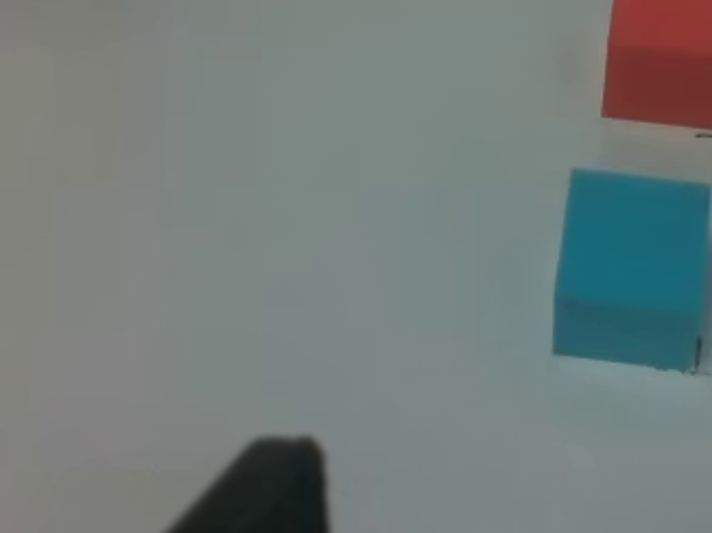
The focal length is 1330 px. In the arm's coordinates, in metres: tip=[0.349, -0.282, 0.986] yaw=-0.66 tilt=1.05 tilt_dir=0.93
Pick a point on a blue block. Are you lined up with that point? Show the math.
Blue block: pixel (632, 278)
Spot straight below the gripper: below the image
Error right in the image ≈ 0.022 m
Error up in the image ≈ 0.146 m
Image right, in the arm's axes = (cos(yaw), sin(yaw)) = (cos(-0.66), sin(-0.66)) = (0.790, -0.613)
Image up, in the arm's axes = (-sin(yaw), cos(yaw)) = (0.613, 0.790)
Move = error right × image right + error up × image up = 0.022 × (0.790, -0.613) + 0.146 × (0.613, 0.790) = (0.107, 0.102) m
New position = tip + move = (0.349, -0.282) + (0.107, 0.102) = (0.456, -0.180) m
Distance to move = √(0.107² + 0.102²) = 0.148 m
Lined up (within 0.02 m)? 0.148 ≥ 0.02, so no
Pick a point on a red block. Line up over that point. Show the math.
Red block: pixel (675, 22)
Spot straight below the gripper: below the image
Error right in the image ≈ 0.040 m
Error up in the image ≈ 0.234 m
Image right, in the arm's axes = (cos(yaw), sin(yaw)) = (cos(-0.66), sin(-0.66)) = (0.790, -0.613)
Image up, in the arm's axes = (-sin(yaw), cos(yaw)) = (0.613, 0.790)
Move = error right × image right + error up × image up = 0.040 × (0.790, -0.613) + 0.234 × (0.613, 0.790) = (0.175, 0.160) m
New position = tip + move = (0.349, -0.282) + (0.175, 0.160) = (0.524, -0.122) m
Distance to move = √(0.175² + 0.160²) = 0.237 m
Lined up before moving (within 0.02 m)? 0.237 ≥ 0.02, so no
